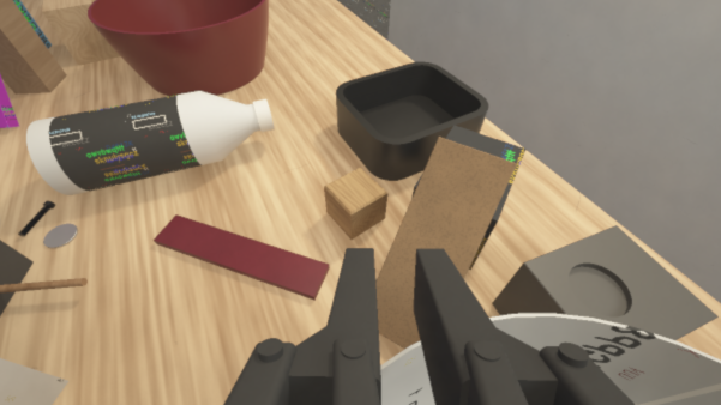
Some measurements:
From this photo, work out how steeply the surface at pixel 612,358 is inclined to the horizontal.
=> 88 degrees
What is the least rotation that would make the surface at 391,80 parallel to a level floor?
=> 90 degrees
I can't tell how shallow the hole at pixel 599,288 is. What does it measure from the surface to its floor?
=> 4 mm
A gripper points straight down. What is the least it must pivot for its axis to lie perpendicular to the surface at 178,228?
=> 0 degrees
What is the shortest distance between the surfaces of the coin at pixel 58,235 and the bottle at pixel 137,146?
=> 25 mm
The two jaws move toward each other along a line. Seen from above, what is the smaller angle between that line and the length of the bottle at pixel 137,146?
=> 21 degrees
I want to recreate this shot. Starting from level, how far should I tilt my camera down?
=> 50 degrees
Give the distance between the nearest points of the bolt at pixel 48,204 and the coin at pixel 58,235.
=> 15 mm
